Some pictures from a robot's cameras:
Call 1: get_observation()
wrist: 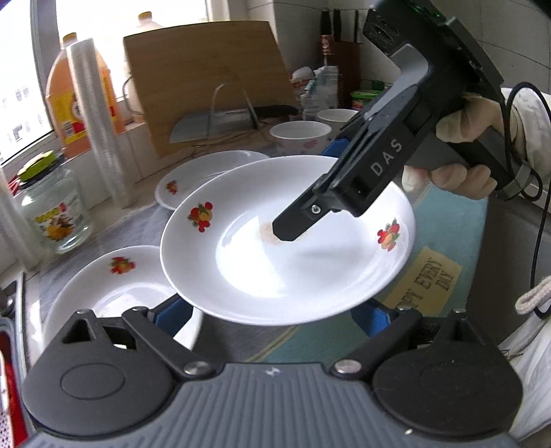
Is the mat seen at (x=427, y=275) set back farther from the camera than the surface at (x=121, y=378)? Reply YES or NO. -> YES
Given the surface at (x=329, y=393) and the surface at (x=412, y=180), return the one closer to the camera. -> The surface at (x=329, y=393)
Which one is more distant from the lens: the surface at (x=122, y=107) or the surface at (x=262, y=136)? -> The surface at (x=262, y=136)
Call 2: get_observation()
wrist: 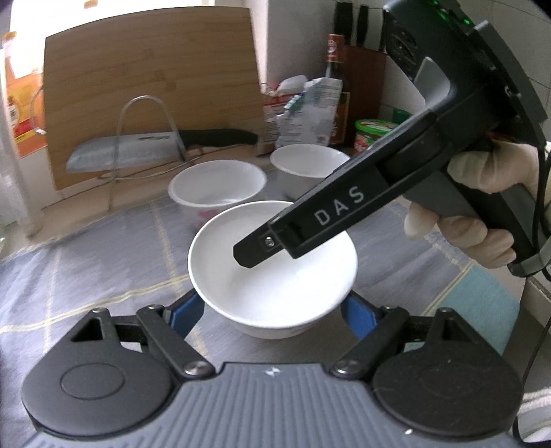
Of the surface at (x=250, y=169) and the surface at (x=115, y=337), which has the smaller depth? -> The surface at (x=115, y=337)
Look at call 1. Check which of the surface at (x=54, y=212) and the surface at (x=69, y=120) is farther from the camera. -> The surface at (x=69, y=120)
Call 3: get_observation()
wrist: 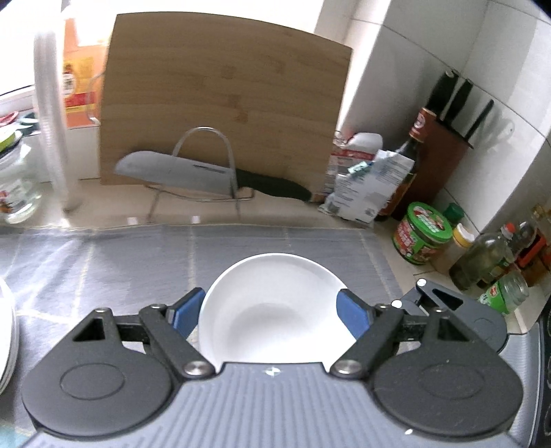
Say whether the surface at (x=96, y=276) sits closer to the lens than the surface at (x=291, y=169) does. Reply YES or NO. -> YES
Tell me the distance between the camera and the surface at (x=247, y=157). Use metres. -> 0.35 metres
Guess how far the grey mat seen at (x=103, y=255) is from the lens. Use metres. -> 0.29 metres
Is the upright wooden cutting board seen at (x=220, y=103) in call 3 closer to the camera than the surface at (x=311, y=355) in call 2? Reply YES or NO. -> NO
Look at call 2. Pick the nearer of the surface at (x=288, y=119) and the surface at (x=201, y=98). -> The surface at (x=201, y=98)
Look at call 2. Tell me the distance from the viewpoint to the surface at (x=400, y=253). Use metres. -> 0.27 metres
